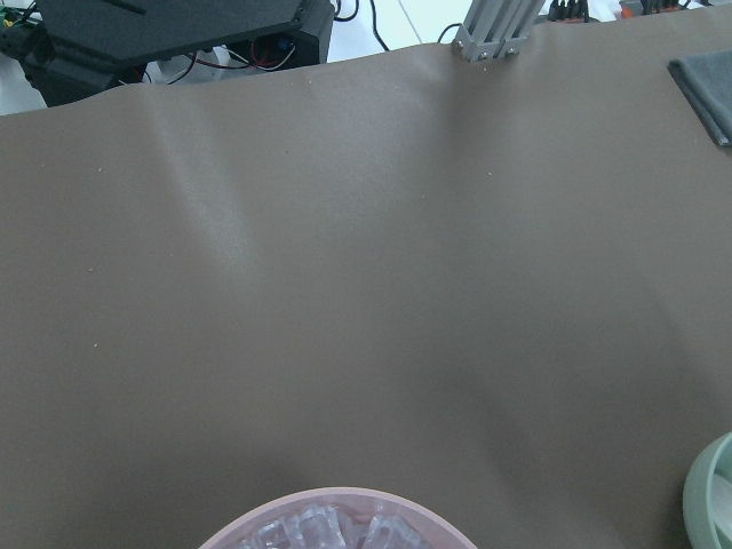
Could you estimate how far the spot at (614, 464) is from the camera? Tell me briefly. In camera coordinates, the spot at (614, 464) has a depth of 41.0 centimeters.
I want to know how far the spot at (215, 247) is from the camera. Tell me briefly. The estimated depth of the spot at (215, 247) from the camera is 41.5 centimeters.
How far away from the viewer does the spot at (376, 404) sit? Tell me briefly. From the lens, the spot at (376, 404) is about 39.3 centimeters away.
